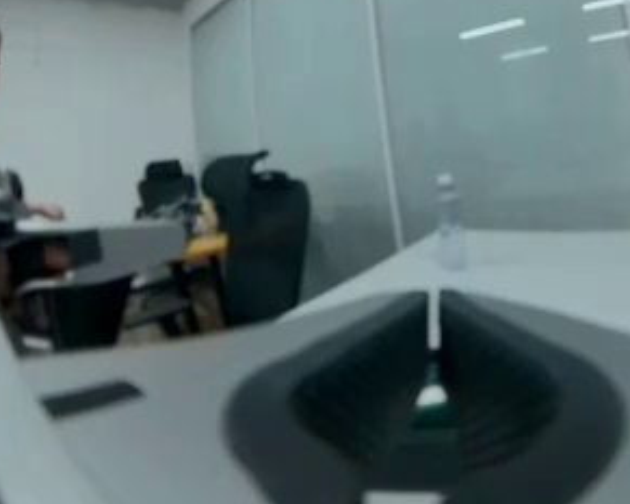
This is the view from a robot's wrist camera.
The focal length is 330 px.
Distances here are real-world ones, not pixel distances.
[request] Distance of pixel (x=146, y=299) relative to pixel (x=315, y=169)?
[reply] That's roughly 1918 millimeters.
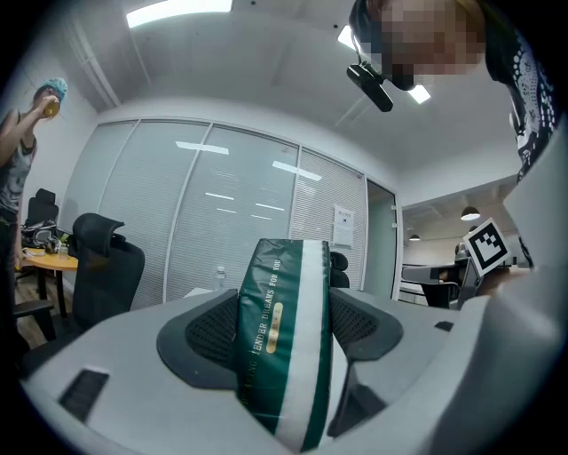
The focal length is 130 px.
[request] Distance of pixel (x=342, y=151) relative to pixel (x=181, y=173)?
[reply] That's roughly 2076 millimeters.
